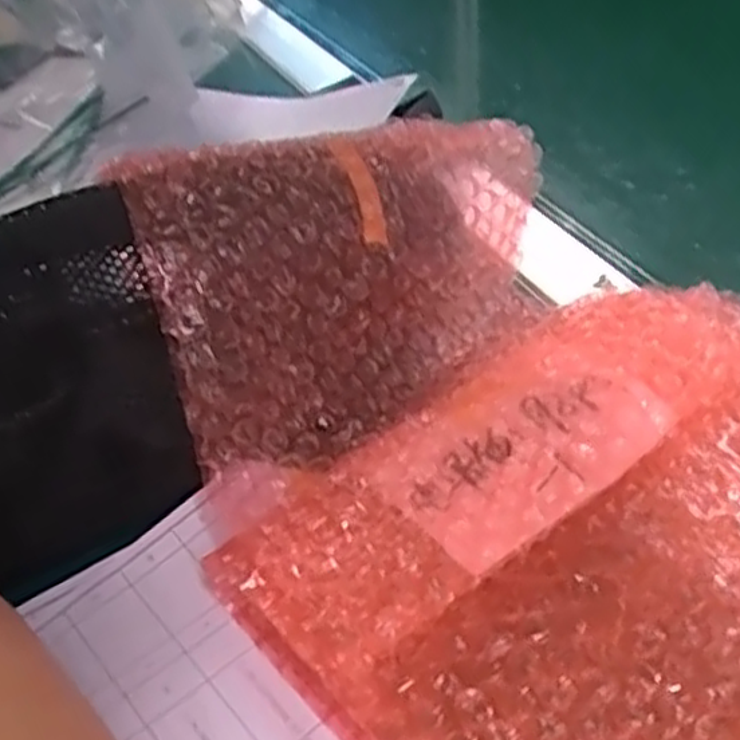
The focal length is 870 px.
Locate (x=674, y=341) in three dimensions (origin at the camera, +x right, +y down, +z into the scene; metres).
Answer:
(0.108, -0.010, 0.308)

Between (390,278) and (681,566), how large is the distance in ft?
0.506

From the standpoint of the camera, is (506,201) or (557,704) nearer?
(557,704)

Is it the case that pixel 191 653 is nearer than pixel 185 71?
Yes

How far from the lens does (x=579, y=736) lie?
0.735ft

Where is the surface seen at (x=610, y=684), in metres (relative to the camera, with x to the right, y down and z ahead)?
(0.065, 0.085, 0.235)

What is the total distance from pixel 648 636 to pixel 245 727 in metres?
0.121

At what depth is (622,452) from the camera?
10.94 inches

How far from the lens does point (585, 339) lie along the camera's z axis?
322 millimetres

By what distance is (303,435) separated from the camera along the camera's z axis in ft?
1.011

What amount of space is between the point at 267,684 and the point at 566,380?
142 millimetres

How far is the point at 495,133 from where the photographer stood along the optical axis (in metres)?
0.393

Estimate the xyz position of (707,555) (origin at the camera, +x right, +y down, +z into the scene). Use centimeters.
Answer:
(10.1, 5.6, 26.2)

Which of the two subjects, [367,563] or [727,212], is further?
[727,212]

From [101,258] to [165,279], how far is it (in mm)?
37

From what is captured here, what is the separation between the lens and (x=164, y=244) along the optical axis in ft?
0.995

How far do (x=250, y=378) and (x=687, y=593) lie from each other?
0.156 m

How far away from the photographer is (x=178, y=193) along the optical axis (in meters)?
0.305

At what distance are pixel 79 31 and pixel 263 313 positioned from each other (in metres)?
0.321

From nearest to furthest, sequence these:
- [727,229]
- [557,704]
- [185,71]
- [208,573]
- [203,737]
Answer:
[557,704] < [203,737] < [208,573] < [727,229] < [185,71]

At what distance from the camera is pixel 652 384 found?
297 millimetres

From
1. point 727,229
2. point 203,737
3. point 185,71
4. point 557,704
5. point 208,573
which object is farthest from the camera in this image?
point 185,71

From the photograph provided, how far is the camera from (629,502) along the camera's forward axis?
28.1cm
